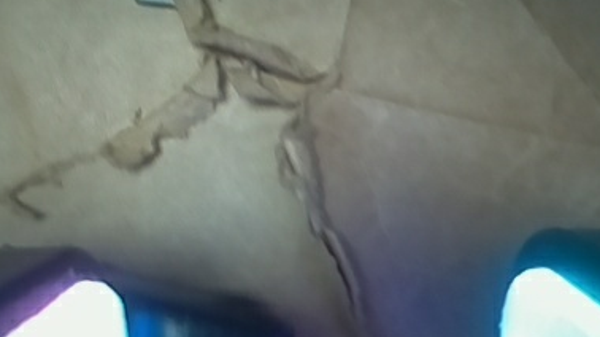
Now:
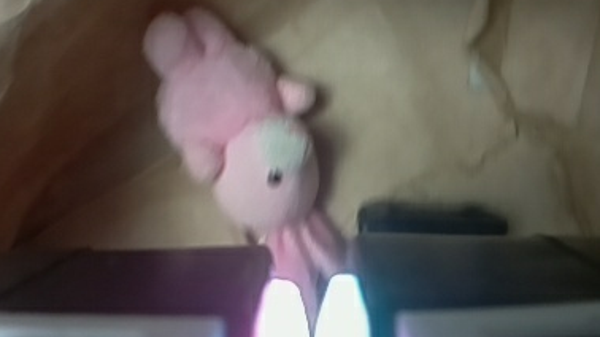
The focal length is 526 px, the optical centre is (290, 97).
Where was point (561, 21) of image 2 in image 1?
out of view
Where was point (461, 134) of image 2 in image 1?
[118, 92]
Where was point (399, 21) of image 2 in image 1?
out of view
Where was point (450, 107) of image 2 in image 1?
[100, 39]
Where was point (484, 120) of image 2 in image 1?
[166, 64]
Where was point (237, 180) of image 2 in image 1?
out of view
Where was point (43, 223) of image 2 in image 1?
out of view
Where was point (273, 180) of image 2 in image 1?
out of view
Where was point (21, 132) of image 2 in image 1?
out of view
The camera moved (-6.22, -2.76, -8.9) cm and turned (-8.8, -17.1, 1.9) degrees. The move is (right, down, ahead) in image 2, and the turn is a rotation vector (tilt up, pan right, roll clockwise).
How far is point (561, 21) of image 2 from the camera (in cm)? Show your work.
Match in image 1: out of view, so can't triangulate
Depth by eye ≈ 17.4 cm
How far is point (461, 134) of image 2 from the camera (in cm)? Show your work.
Match in image 1: (118, 92)
Lens distortion: small
With the camera's turn undone = (118, 92) rotated by (8.8, 17.1, -1.9) degrees = (279, 15)
Shift in x = 279 − 461 = -182 px
Pixels from centre = 279 − 290 = -11 px
Depth = (focal length × move right − pixels from centre × move ahead) ÷ shift = (526 × (-6.22) − (-11) × (-8.9)) ÷ (-182) = (-3271.72 − 97.9) ÷ (-182) = -3369.62 ÷ (-182) = 18.5 cm
